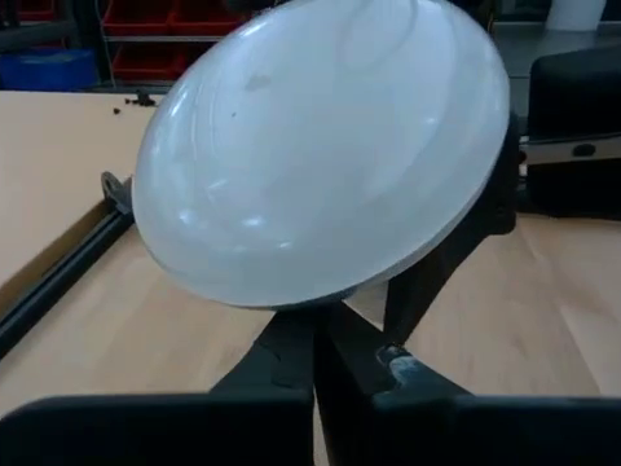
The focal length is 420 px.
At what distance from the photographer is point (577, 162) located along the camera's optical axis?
0.17 metres

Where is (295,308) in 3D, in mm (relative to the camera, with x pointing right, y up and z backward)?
(-3, -16, -91)

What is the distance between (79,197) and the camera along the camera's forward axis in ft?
1.83

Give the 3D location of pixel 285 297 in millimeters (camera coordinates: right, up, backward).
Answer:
(-6, -14, -91)

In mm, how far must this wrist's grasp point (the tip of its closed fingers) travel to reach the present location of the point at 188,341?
278

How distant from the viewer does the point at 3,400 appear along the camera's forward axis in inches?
11.62

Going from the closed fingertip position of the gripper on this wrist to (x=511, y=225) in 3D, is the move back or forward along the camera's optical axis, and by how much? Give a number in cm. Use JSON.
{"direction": "forward", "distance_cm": 6.7}

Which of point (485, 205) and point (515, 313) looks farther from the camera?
point (515, 313)

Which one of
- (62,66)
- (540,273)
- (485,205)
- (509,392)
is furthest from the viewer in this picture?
(62,66)

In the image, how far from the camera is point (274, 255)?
0.10 meters

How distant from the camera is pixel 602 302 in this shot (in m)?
0.42

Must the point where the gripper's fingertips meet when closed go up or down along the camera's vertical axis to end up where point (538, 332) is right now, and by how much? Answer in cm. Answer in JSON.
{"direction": "down", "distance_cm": 6.7}

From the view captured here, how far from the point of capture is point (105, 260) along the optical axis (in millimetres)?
449

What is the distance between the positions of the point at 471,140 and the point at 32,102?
117.2 cm

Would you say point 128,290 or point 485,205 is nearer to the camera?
point 485,205

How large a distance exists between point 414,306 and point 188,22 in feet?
11.53

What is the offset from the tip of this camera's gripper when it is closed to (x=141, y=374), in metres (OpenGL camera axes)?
(-0.136, -0.094, -0.213)

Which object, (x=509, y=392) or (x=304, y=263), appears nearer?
(x=304, y=263)

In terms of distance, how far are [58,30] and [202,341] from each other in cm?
380.0

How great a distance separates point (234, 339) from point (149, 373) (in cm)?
7.5

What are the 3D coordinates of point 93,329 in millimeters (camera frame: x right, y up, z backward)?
(-196, -87, -361)

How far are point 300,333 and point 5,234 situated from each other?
0.54m

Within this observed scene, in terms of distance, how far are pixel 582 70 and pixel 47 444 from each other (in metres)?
0.17

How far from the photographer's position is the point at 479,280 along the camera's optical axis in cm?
44.0

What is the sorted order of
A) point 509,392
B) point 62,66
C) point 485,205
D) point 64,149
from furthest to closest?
point 62,66 → point 64,149 → point 509,392 → point 485,205

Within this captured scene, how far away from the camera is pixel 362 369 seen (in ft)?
0.22

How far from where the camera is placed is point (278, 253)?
0.10 metres
